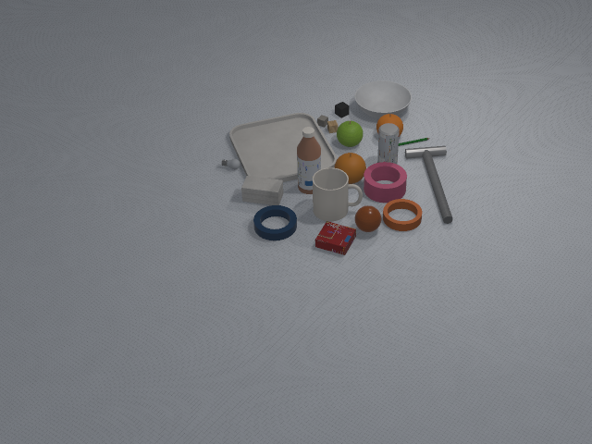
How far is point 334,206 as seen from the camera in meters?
2.39

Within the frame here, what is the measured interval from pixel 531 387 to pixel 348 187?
26.98 inches

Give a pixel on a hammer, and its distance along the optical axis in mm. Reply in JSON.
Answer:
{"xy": [433, 176], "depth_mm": 2508}

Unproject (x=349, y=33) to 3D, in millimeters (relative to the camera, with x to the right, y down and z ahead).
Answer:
(174, -617, 3119)

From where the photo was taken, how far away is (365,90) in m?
2.80

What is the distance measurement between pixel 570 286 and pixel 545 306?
95 mm

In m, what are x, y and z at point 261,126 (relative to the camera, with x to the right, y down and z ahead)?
(-0.100, -0.275, 2.735)

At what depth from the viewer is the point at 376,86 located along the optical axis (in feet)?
9.22

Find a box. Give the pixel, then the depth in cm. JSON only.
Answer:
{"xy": [335, 238], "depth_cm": 233.1}

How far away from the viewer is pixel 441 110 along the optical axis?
2.78m

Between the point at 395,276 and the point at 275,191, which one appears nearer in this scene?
the point at 395,276

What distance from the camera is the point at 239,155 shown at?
8.567ft

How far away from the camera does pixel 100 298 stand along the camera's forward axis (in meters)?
2.24

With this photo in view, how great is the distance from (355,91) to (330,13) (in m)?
0.48

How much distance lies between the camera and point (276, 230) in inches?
93.01

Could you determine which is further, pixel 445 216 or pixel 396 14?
pixel 396 14

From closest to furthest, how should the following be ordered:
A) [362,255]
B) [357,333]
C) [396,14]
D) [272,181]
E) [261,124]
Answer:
[357,333] < [362,255] < [272,181] < [261,124] < [396,14]

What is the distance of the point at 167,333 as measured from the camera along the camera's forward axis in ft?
7.04

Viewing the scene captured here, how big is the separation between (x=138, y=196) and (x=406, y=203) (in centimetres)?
70.5
